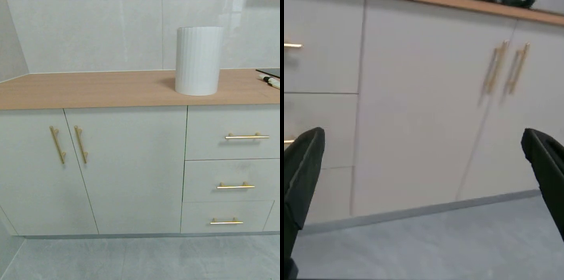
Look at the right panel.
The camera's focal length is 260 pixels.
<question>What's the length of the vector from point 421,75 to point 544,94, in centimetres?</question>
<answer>Estimated: 45.1cm.</answer>
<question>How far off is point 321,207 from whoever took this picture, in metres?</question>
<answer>About 0.783m.</answer>
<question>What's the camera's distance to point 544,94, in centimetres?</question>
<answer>The camera is 87.8cm from point 544,94.</answer>
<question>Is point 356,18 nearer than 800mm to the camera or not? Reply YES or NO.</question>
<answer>YES.</answer>
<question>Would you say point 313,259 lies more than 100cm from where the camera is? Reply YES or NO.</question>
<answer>NO.</answer>
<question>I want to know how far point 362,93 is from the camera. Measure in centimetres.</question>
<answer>The camera is 62.5cm from point 362,93.</answer>
